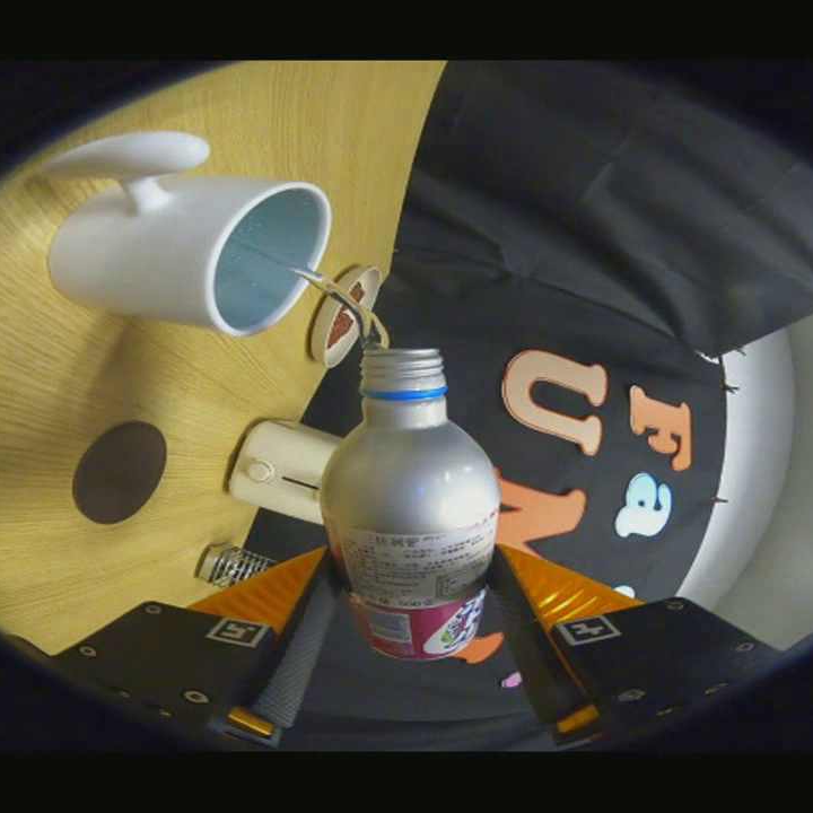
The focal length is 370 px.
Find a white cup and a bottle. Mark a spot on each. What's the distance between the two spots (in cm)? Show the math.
White cup: at (150, 255), depth ≈ 9.3 cm
Bottle: at (407, 487), depth ≈ 10.4 cm
Gap in the image plane ≈ 12.4 cm
Depth gap = 10.4 - 9.3 = 1.1 cm
Distance = √(gap in the image plane² + depth gap²) = √(12.4² + 1.1²) = 12.4 cm
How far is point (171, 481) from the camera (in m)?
0.300
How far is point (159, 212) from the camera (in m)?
0.087
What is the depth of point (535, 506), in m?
0.794
